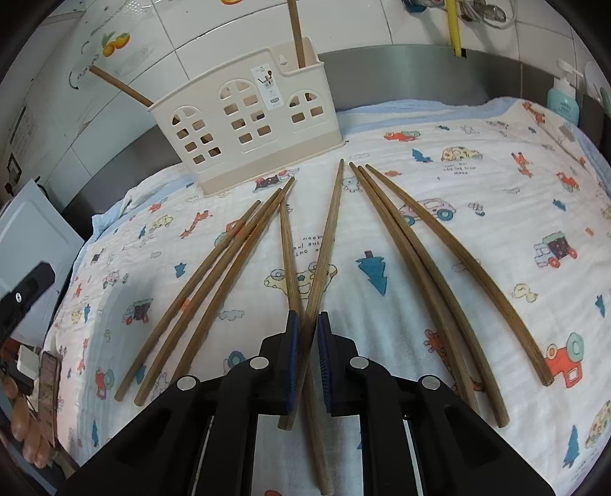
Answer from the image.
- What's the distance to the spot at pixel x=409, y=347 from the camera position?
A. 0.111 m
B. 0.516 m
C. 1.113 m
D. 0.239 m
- A
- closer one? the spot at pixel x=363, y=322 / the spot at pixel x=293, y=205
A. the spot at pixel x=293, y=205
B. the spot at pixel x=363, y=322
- B
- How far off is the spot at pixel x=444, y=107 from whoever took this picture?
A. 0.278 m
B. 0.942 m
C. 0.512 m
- A
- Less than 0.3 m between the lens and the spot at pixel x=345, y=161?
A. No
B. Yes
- B
